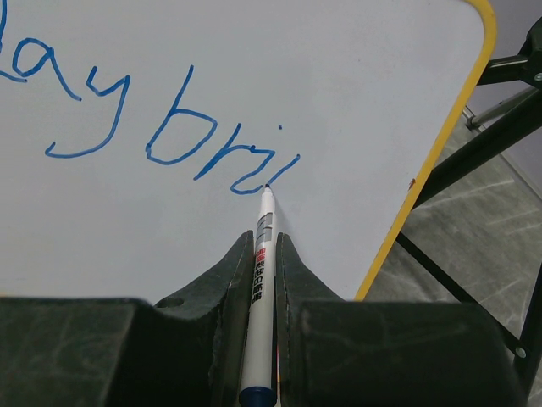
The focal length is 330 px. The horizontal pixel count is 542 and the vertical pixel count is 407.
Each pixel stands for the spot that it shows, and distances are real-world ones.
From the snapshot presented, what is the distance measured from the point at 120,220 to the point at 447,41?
219 mm

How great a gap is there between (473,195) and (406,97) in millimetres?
279

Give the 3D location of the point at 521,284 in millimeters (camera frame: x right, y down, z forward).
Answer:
(272, 92, 367)

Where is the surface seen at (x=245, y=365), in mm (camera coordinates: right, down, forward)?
(-9, 44, 89)

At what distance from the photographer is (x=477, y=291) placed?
0.351m

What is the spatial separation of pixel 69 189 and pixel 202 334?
0.649 feet

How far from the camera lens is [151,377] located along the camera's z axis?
0.042m

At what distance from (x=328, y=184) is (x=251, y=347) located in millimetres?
128

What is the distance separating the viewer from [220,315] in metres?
0.069

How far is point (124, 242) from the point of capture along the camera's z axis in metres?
0.219

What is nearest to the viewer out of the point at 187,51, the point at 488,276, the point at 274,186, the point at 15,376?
the point at 15,376

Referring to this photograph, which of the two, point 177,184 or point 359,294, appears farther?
point 359,294

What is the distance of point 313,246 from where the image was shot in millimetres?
218

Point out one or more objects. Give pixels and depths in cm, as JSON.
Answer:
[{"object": "marker", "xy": [264, 216], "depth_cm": 16.9}]

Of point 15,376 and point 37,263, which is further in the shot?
point 37,263

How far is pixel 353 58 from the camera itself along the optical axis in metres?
0.179

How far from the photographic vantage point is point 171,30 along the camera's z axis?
0.177 m

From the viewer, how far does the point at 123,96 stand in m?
0.189
